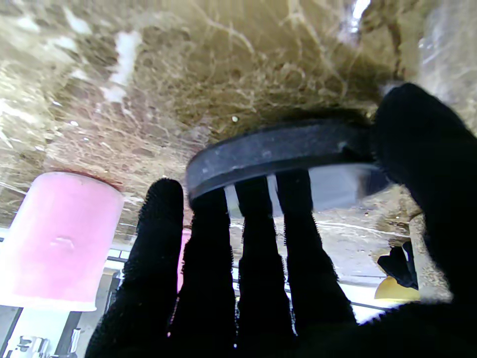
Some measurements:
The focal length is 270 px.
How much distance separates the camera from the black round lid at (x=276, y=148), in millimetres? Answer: 83 mm
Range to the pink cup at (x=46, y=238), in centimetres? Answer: 15.5 cm
